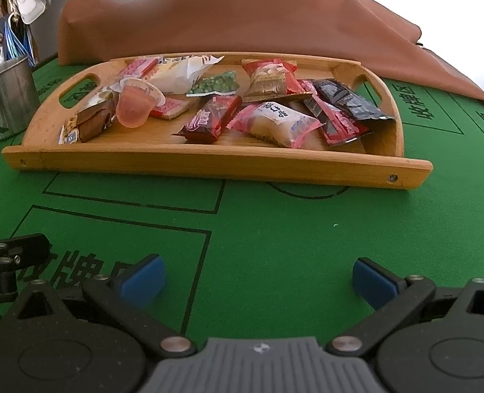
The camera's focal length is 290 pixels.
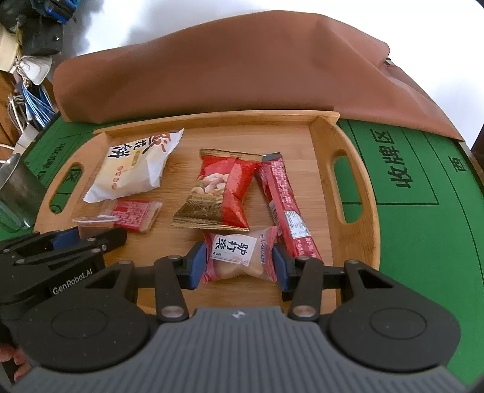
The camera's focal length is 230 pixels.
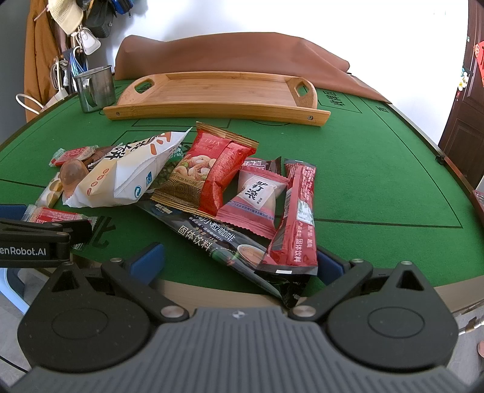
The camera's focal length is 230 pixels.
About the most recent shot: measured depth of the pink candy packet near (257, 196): 17.3 cm
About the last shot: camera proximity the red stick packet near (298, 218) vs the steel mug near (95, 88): The red stick packet
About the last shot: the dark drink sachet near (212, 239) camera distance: 15.0 cm
